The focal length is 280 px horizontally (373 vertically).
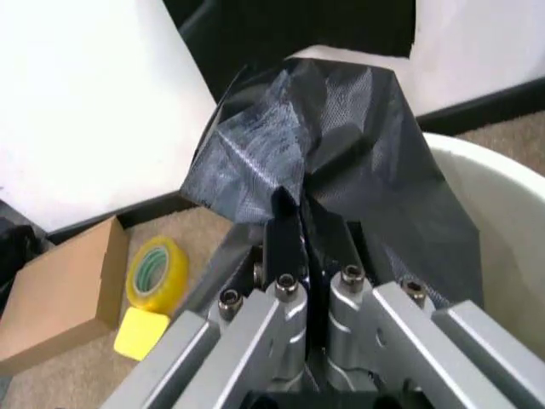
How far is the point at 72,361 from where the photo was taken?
596 millimetres

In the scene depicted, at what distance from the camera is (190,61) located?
0.46 metres

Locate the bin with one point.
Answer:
(501, 205)

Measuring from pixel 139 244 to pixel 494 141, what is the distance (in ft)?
2.50

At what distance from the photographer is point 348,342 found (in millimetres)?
88

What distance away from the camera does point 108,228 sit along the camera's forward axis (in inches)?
25.25

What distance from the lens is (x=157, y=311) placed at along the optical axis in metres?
0.55

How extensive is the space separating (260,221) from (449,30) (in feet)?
1.42

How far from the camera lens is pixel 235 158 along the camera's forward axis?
0.406ft

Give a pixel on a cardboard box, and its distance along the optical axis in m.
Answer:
(55, 297), 0.612 m

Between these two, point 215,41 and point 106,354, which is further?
point 106,354

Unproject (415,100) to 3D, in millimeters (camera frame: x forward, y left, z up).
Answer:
(482, -256, 138)

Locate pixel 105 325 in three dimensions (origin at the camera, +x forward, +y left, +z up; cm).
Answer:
(56.8, 34.1, -18.6)

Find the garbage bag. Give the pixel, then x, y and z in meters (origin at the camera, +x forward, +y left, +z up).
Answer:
(341, 162), at (0.136, -0.035, 0.016)

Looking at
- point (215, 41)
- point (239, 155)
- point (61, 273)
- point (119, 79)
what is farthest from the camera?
point (61, 273)

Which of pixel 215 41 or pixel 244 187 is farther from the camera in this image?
pixel 215 41

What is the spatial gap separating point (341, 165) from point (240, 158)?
0.166 ft

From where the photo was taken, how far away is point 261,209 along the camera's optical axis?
0.407 ft

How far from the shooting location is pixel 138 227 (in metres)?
0.70

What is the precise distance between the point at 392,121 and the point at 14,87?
2.170ft
